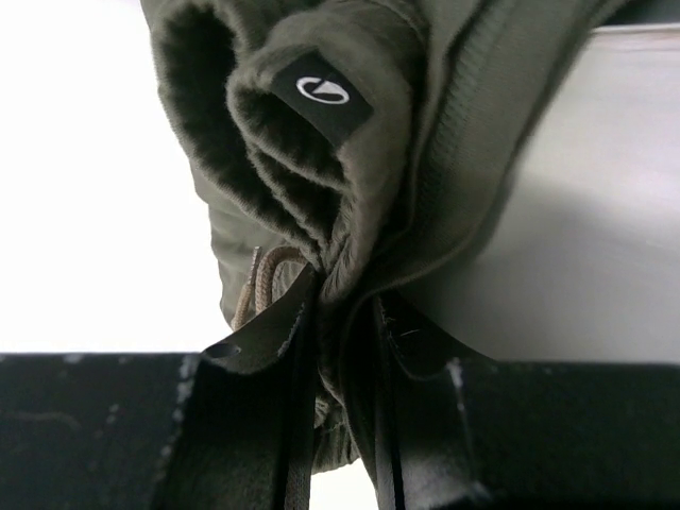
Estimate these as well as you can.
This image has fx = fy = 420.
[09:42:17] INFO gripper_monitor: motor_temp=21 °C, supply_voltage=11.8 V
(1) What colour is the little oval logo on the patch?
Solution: White
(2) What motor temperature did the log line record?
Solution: The log recorded a motor temperature of 21 °C.
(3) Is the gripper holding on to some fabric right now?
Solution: Yes, it is.
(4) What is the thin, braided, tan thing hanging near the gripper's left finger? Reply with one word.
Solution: Drawstring
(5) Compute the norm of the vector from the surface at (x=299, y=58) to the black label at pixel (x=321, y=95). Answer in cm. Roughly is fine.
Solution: 1
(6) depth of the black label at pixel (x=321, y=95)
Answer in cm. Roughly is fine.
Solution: 10
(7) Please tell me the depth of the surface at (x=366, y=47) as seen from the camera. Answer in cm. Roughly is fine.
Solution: 10
